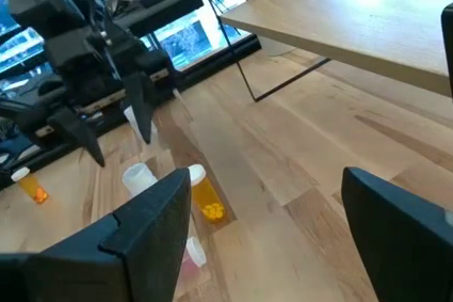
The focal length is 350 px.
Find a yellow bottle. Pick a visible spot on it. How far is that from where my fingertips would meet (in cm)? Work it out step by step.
Where the fingertips would meet: pixel (272, 181), depth: about 10.9 cm
Yellow bottle: pixel (207, 200), depth: about 34.5 cm
Ahead = object depth - fingertip depth = 34.5 - 10.9 = 23.6 cm
Right of the fingertips: about -4.2 cm
Down from the fingertips: about 5.9 cm
Total distance = sqrt(ahead^2 + right^2 + down^2) = sqrt(23.6^2 + (-4.2)^2 + 5.9^2) = 24.7 cm
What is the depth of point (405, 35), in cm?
20.3
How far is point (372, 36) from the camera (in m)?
0.220
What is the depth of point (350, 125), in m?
0.405
